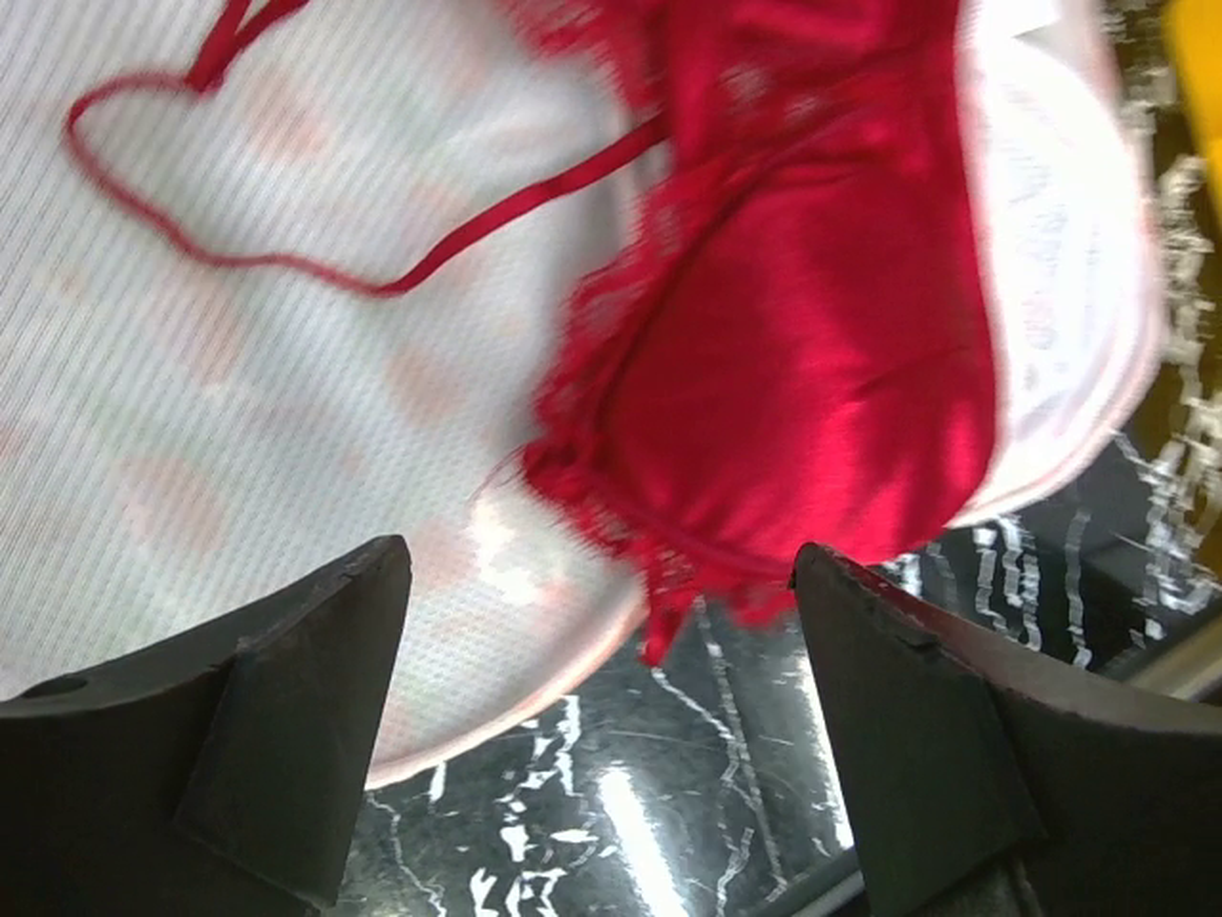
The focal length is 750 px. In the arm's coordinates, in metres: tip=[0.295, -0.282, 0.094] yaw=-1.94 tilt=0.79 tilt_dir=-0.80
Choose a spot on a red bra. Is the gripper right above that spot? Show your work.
Red bra: pixel (770, 383)
Going straight down, the gripper lands at: (504, 491)
Gap right in the picture ≈ 0.062 m
Gap up in the picture ≈ 0.034 m
Picture right, in the arm's axes = (cos(yaw), sin(yaw)) = (cos(-1.94), sin(-1.94)) = (-0.361, -0.933)
Picture up, in the arm's axes = (-sin(yaw), cos(yaw)) = (0.933, -0.361)
Move = gap right × picture right + gap up × picture up = 0.062 × (-0.361, -0.933) + 0.034 × (0.933, -0.361) = (0.009, -0.070) m
Goal = tip + move = (0.295, -0.282) + (0.009, -0.070) = (0.304, -0.352) m
Length of the move = √(0.009² + (-0.070)²) = 0.071 m
Lined up (within 0.02 m)? 0.071 ≥ 0.02, so no
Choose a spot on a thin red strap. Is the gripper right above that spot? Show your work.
Thin red strap: pixel (231, 37)
Going straight down, the gripper lands at: (504, 491)
Gap right in the picture ≈ -0.065 m
Gap up in the picture ≈ 0.113 m
Picture right, in the arm's axes = (cos(yaw), sin(yaw)) = (cos(-1.94), sin(-1.94)) = (-0.361, -0.933)
Picture up, in the arm's axes = (-sin(yaw), cos(yaw)) = (0.933, -0.361)
Move = gap right × picture right + gap up × picture up = -0.065 × (-0.361, -0.933) + 0.113 × (0.933, -0.361) = (0.129, 0.020) m
Goal = tip + move = (0.295, -0.282) + (0.129, 0.020) = (0.424, -0.262) m
Length of the move = √(0.129² + 0.020²) = 0.131 m
Lined up (within 0.02 m)? 0.131 ≥ 0.02, so no
